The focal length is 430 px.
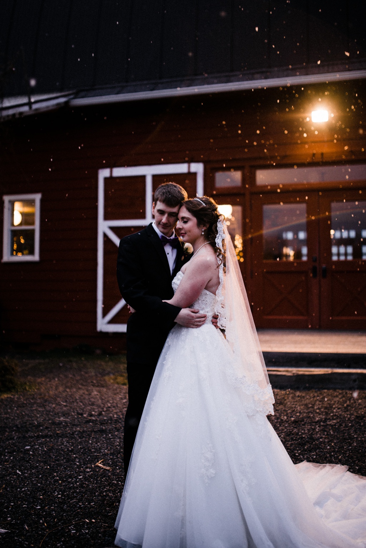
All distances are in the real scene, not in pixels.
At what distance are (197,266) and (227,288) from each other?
0.27 m

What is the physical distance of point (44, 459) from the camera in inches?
135

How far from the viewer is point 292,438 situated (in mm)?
3797

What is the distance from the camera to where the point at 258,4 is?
7562mm

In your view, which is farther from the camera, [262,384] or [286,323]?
[286,323]

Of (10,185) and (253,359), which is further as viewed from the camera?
(10,185)

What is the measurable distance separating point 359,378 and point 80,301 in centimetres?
509

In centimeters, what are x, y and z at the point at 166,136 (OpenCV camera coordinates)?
(-29, -250, 770)

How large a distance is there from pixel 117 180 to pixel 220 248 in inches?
221

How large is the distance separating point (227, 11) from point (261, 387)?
749 centimetres

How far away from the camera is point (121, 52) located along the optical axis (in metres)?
8.24

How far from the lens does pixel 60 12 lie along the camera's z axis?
352 inches

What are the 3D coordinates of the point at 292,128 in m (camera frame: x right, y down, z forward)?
(1.86, -2.45, 7.20)

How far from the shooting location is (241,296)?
2721 mm

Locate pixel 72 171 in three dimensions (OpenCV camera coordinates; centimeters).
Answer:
(-214, -200, 827)

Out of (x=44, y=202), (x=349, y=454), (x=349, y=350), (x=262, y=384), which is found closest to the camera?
(x=262, y=384)

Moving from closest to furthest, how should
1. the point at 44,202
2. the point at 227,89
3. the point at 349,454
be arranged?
the point at 349,454, the point at 227,89, the point at 44,202

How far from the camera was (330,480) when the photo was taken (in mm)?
2828

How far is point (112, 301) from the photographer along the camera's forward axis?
782 cm

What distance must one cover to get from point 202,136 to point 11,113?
3.51 m

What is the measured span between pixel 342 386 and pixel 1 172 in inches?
295

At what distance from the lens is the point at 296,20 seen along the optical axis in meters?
7.34
